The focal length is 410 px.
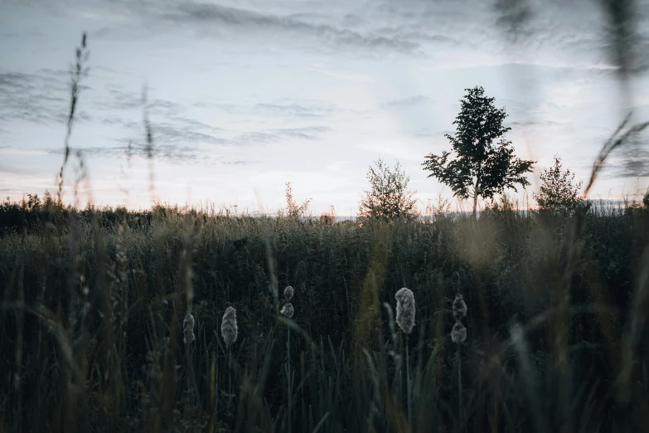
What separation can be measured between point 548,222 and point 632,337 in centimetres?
386

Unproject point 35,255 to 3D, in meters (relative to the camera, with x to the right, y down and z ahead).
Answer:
(-5.13, 0.68, 7.29)

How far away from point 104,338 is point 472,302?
160 inches

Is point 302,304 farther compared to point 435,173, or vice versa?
point 435,173

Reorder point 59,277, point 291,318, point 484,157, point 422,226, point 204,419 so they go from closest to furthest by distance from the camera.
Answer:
point 59,277 → point 204,419 → point 291,318 → point 422,226 → point 484,157

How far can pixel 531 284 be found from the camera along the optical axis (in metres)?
3.97

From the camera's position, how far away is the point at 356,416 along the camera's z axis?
1.94 meters

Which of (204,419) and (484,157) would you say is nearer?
(204,419)

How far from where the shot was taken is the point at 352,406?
2.03 m

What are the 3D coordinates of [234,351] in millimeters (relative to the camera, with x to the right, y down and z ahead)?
(-841, 1254, 3826)

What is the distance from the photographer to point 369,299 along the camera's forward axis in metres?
4.70

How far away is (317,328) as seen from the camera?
14.5 feet

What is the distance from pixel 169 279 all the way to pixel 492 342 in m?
4.59

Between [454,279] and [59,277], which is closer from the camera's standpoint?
[59,277]

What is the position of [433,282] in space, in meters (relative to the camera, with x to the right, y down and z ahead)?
(1.27, 0.76, 4.75)

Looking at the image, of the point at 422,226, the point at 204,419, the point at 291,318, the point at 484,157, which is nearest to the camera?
the point at 204,419

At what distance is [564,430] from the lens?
1.26 metres

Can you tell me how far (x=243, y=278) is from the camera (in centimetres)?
574

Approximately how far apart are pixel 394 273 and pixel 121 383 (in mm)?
4308

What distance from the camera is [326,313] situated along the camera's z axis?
15.3 feet

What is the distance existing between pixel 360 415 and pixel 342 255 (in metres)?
4.40

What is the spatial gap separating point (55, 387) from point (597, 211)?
29.8 ft

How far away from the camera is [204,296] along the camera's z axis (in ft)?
18.3
